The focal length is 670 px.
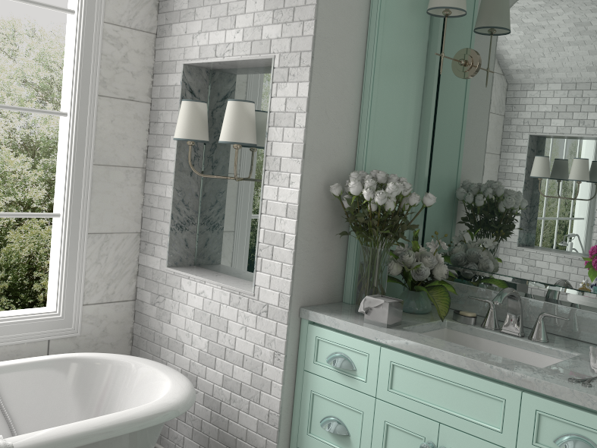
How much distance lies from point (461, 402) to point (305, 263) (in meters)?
0.91

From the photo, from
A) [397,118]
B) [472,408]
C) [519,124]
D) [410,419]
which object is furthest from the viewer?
[397,118]

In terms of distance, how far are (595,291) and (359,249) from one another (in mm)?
1026

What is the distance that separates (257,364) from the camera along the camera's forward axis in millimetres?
3122

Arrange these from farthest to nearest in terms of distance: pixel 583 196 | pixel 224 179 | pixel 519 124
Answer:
pixel 224 179 → pixel 519 124 → pixel 583 196

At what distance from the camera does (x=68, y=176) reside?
344cm

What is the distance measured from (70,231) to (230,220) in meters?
0.83

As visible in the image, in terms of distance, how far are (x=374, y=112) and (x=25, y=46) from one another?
6.52 m

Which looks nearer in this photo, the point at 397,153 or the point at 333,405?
the point at 333,405

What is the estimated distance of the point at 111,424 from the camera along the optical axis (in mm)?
2539

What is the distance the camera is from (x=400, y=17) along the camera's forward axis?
10.5ft

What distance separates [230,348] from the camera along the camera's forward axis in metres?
3.26

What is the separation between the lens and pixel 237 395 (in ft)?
10.6

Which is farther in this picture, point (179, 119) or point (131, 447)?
point (179, 119)

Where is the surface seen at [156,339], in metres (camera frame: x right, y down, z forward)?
(-0.77, 0.63, 3.69)

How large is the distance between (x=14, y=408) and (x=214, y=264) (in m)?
1.18

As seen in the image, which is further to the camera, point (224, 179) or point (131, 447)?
point (224, 179)

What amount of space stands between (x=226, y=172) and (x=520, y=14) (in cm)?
164

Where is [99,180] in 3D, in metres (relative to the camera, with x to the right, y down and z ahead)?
(-1.06, -0.23, 3.57)

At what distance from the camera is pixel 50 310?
11.5 ft

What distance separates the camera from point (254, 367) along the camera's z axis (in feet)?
10.3

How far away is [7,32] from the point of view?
8025mm

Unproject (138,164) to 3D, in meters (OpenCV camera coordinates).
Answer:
(-0.89, -0.33, 3.73)
